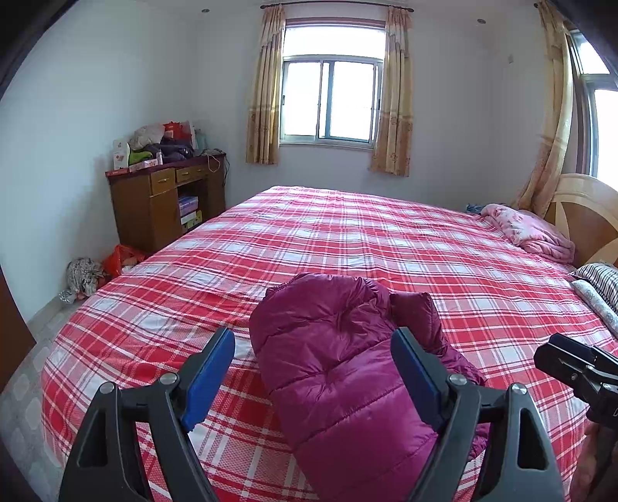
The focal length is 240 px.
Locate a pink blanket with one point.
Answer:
(529, 228)

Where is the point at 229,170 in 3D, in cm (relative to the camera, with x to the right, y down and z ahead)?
(-85.9, -100.5, 226.1)

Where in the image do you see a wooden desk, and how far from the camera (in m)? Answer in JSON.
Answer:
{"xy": [166, 200], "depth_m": 1.427}

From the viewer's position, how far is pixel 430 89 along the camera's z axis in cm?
155.7

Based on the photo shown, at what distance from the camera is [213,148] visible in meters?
2.16

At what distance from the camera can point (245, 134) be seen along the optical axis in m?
2.08

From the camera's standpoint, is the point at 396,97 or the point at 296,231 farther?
the point at 396,97

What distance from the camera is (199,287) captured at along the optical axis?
432 mm

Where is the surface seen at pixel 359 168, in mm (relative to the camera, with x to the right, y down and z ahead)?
(452, -911, 2075)

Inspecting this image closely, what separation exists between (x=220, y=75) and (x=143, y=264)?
2.47 metres

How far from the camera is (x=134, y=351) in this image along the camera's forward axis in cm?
26.2

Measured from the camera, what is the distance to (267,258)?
0.57 m

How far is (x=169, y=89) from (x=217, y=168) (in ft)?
3.58

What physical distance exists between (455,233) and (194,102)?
2.76 meters

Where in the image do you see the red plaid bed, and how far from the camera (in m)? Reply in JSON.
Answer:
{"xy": [347, 231], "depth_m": 0.795}

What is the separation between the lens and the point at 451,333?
0.36 metres

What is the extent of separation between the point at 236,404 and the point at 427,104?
2474 mm

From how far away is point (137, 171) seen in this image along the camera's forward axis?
1.19 meters

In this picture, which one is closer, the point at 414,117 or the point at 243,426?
the point at 243,426

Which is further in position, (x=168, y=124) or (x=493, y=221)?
(x=168, y=124)
